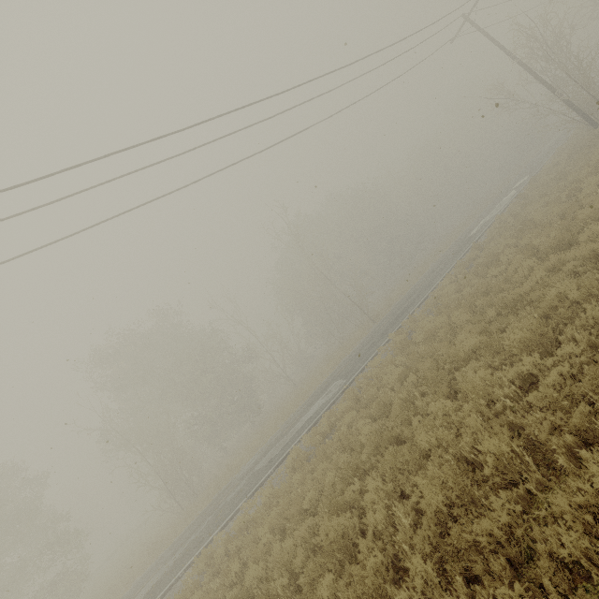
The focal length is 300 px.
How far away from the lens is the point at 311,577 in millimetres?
5641

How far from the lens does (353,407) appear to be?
1188 cm

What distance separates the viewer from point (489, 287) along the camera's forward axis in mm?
11211

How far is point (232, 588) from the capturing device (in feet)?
26.0

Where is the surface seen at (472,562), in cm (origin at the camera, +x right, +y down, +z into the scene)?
(215, 328, 372)

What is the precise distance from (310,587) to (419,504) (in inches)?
114

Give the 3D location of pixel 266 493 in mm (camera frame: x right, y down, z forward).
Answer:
(-1220, 7133, 11000)

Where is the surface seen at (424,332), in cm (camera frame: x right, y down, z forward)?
(517, 137, 1238)

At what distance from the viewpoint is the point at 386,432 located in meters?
7.72

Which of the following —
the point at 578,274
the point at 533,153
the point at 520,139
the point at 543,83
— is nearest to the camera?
the point at 578,274

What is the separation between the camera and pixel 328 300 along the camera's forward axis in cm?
2859

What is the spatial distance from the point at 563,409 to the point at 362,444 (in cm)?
532

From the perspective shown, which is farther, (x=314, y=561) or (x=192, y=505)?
(x=192, y=505)

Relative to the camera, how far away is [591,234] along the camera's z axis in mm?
8062

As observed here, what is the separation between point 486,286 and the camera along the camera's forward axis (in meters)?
11.3

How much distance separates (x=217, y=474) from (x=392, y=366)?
22757mm

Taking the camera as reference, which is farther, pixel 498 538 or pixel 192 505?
pixel 192 505

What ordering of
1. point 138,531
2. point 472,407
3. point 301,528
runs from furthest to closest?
point 138,531 > point 301,528 > point 472,407

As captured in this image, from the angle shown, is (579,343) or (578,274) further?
(578,274)
